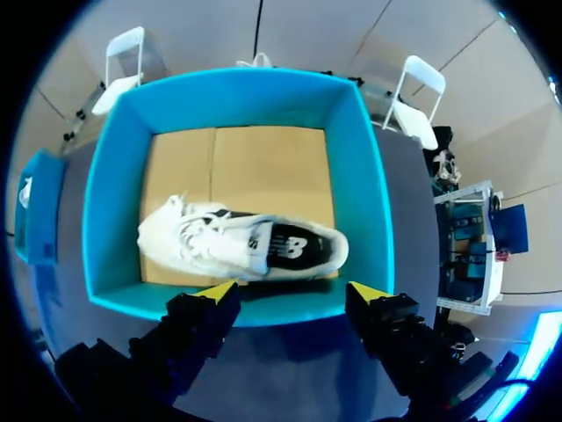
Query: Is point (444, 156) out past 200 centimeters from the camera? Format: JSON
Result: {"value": false}
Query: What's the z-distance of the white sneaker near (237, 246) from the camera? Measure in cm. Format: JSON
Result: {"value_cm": 18.1}
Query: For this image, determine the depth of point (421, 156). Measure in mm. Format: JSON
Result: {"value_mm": 414}
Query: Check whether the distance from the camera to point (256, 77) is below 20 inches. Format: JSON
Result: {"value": true}
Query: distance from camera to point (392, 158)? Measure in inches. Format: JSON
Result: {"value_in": 15.0}
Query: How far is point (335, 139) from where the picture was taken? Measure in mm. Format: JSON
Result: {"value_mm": 297}
